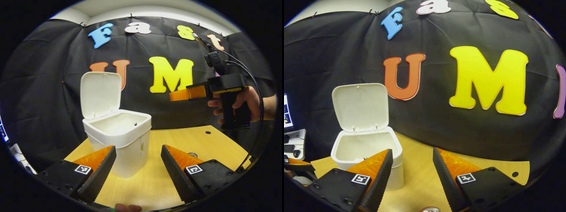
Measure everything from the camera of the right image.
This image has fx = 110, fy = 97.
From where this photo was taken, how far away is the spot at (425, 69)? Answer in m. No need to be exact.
0.49 metres
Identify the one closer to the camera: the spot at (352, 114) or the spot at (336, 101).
the spot at (336, 101)
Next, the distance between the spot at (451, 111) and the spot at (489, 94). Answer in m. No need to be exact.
0.19 metres
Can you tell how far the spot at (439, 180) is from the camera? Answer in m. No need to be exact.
0.38 metres
